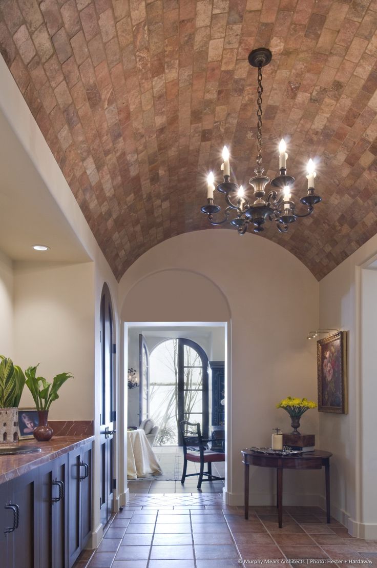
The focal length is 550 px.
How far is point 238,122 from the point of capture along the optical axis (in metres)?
4.21

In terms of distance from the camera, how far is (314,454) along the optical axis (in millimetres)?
5715

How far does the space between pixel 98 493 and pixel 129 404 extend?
21.5ft

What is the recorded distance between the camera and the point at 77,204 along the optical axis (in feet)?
12.8

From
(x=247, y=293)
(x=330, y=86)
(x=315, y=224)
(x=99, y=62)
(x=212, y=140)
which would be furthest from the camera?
(x=247, y=293)

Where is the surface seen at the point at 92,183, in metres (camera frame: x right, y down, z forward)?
(-0.69, -0.72, 3.93)

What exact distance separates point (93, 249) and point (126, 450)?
2.82 m

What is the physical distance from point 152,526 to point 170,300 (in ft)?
8.57

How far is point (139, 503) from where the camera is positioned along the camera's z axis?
6301mm

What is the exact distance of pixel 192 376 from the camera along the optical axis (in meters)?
12.6

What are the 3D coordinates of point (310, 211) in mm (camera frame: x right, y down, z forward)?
(682, -406, 3064)

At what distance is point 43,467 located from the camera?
10.1ft

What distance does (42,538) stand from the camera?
3.04 m

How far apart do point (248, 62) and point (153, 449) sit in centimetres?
991

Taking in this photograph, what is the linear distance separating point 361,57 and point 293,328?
3962 millimetres

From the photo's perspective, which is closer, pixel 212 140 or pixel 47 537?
pixel 47 537

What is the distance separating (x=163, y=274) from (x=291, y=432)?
2421mm

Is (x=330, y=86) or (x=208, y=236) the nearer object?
(x=330, y=86)

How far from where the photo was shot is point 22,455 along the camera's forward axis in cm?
306

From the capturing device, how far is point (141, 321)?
22.0ft

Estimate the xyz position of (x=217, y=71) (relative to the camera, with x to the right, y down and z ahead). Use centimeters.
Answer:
(19, -135, 348)

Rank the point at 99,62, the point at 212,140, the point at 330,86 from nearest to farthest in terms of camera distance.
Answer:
1. the point at 99,62
2. the point at 330,86
3. the point at 212,140

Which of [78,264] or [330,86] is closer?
[330,86]
